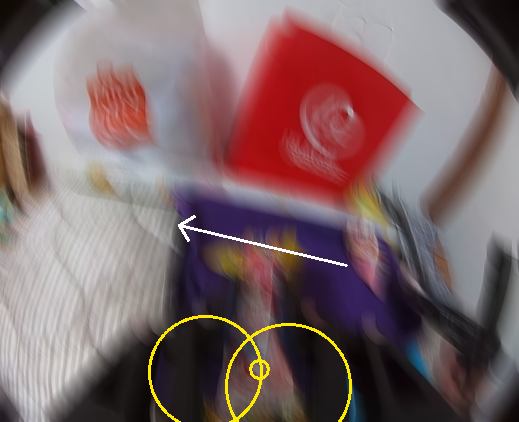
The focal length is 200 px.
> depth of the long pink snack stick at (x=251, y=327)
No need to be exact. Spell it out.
Nine centimetres
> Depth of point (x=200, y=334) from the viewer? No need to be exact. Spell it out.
Seven centimetres
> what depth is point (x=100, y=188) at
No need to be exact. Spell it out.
Twenty-one centimetres
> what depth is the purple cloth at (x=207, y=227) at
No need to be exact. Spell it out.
Twenty-two centimetres
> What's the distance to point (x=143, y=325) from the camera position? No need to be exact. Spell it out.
Six centimetres
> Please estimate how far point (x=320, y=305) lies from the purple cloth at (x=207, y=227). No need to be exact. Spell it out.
Sixteen centimetres
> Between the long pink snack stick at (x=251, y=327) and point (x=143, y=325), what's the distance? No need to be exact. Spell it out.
Five centimetres
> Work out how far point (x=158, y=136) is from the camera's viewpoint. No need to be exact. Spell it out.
Twenty centimetres
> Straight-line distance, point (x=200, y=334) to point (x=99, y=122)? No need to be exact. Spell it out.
Twenty-seven centimetres
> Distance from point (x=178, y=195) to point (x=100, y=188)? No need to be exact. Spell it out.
Twelve centimetres
